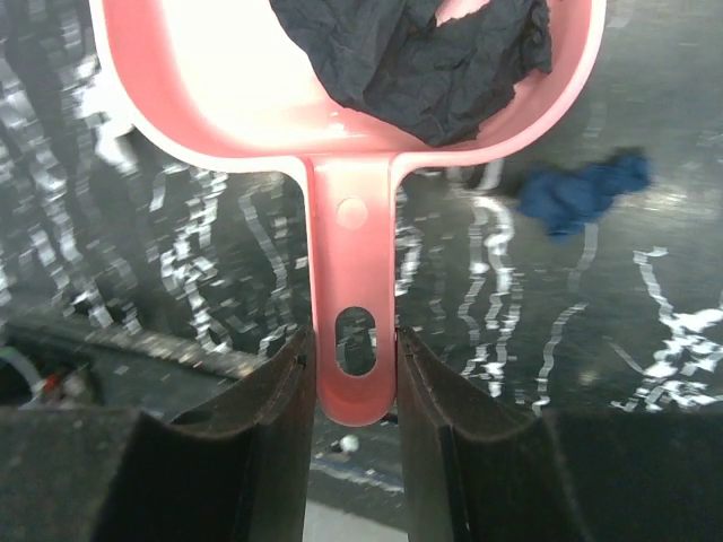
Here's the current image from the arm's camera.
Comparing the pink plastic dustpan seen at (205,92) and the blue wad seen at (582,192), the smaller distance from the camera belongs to the pink plastic dustpan.
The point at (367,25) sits 12.1 centimetres from the camera.
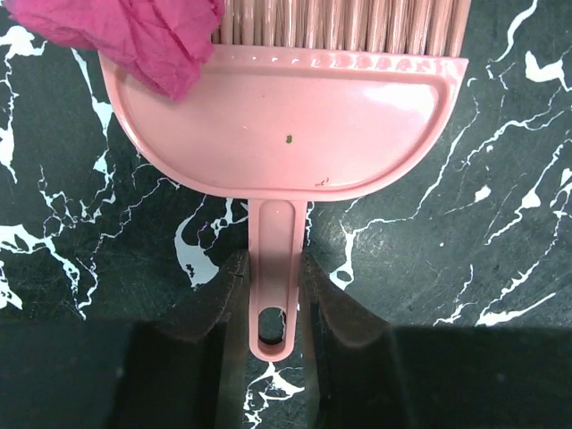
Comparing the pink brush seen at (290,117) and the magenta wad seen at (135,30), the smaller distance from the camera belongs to the magenta wad.
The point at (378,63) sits 11.3 centimetres from the camera.
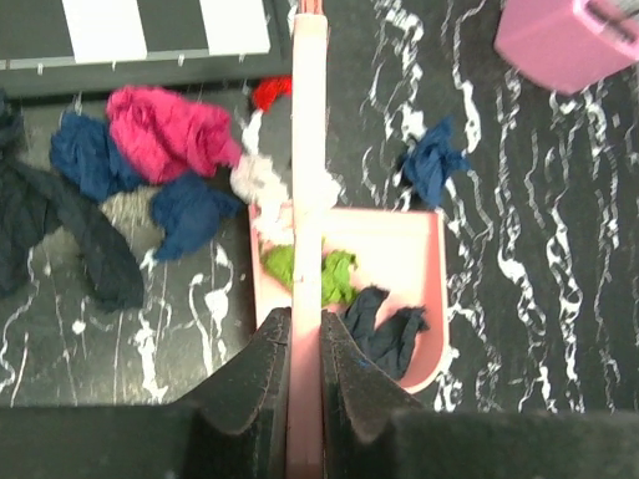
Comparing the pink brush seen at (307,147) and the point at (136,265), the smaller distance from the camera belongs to the pink brush seen at (307,147).
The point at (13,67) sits 24.1 centimetres from the camera.
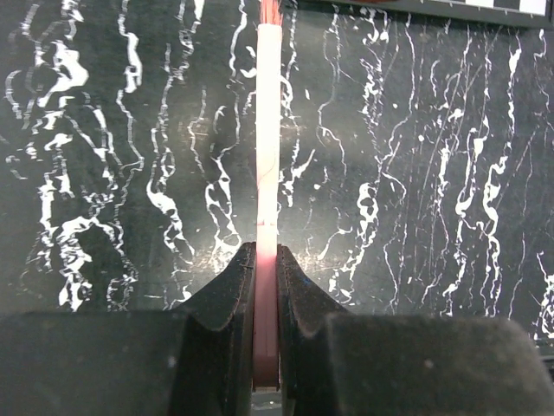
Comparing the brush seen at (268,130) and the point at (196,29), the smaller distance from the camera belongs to the brush seen at (268,130).
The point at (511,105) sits 40.7 centimetres from the camera.
